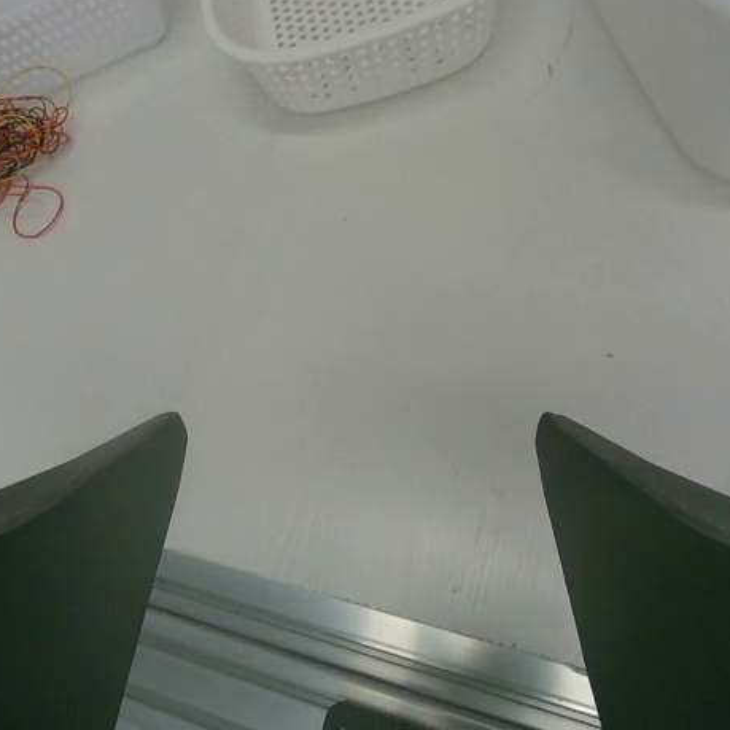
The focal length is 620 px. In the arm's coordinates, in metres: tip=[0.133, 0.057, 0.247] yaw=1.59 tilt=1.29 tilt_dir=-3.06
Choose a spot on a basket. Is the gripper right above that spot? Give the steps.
Basket: at (301, 54)
Spot straight below the gripper: (448, 543)
Offset right in the image ≈ -0.076 m
Offset up in the image ≈ 0.320 m
Image right, in the arm's axes = (cos(yaw), sin(yaw)) = (cos(1.59), sin(1.59)) = (-0.019, 1.000)
Image up, in the arm's axes = (-sin(yaw), cos(yaw)) = (-1.000, -0.019)
Move = offset right · image right + offset up · image up = -0.076 · (-0.019, 1.000) + 0.320 · (-1.000, -0.019) = (-0.319, -0.082) m
New position = tip + move = (0.133, 0.057) + (-0.319, -0.082) = (-0.186, -0.025) m
Length of the move = √((-0.319)² + (-0.082)²) = 0.329 m
Lined up (within 0.02 m)? 0.329 ≥ 0.02, so no
